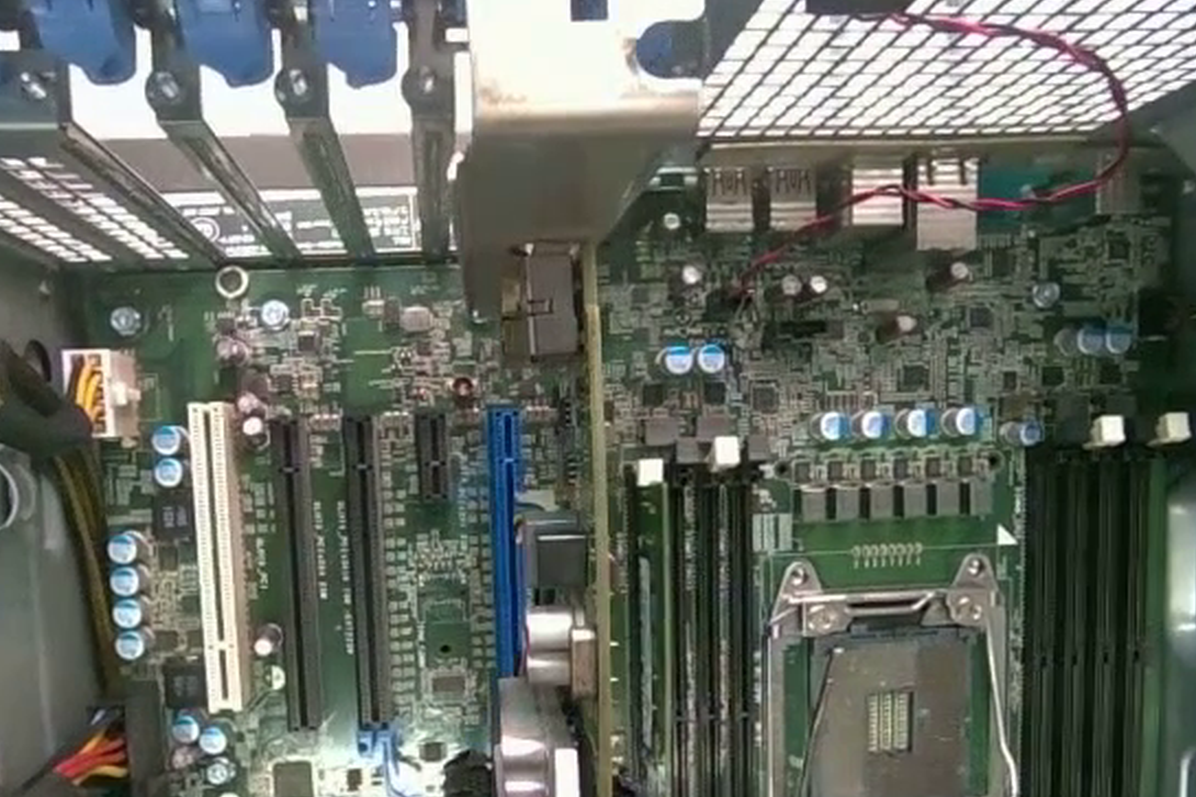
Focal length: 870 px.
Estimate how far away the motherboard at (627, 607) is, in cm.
26.1
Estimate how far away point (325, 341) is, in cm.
24.6
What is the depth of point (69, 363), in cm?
21.9
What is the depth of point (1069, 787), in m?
0.269
